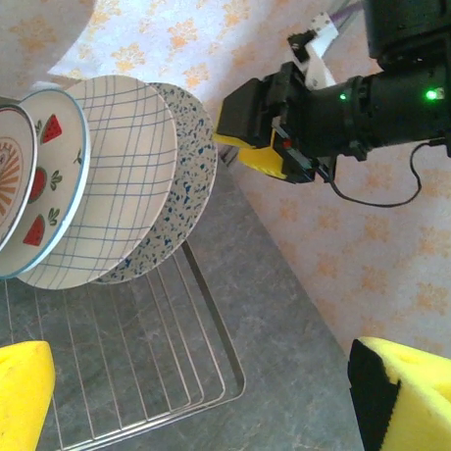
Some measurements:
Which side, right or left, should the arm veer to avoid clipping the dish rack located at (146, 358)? Right.
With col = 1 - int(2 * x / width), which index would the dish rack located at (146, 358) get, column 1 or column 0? Column 1.
